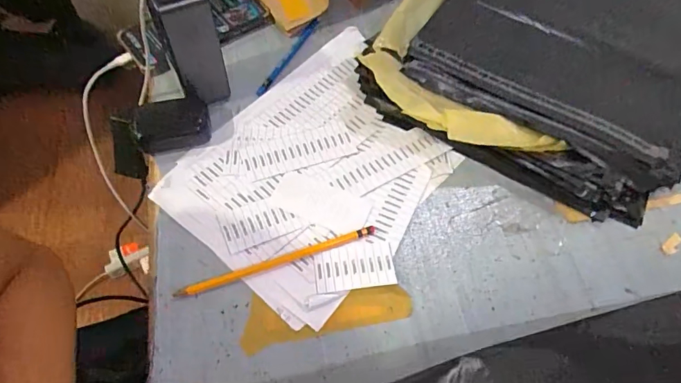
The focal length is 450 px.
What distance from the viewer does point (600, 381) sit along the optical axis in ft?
1.131

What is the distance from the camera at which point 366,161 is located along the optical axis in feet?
1.536

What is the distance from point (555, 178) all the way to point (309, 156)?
0.814 ft

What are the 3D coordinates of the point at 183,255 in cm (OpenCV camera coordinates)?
(-14.4, 5.9, 40.4)

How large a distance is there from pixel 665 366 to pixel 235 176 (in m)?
0.417

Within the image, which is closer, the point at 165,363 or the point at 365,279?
the point at 165,363

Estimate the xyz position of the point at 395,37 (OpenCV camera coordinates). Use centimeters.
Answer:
(6.6, -18.5, 54.5)

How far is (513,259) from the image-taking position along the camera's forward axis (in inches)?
16.57

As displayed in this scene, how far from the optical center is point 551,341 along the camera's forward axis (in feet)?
1.176

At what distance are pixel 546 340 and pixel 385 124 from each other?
26.7 centimetres

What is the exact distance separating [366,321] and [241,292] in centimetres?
11.2

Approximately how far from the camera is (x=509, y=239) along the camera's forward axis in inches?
16.94

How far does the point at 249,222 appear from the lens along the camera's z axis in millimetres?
424

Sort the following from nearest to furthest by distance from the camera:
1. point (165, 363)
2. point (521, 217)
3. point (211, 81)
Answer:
point (165, 363), point (521, 217), point (211, 81)

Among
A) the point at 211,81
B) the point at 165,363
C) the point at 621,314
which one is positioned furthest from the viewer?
the point at 211,81

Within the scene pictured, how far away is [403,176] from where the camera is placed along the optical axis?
1.505 ft

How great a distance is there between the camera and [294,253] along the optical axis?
0.405m

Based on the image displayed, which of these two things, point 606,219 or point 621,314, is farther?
point 606,219

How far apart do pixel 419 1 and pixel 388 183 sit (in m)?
0.251

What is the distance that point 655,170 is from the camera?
442mm

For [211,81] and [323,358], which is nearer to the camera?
[323,358]

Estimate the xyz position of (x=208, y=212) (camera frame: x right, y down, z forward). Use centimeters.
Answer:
(-12.8, 2.1, 43.0)

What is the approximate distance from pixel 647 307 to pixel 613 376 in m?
0.086
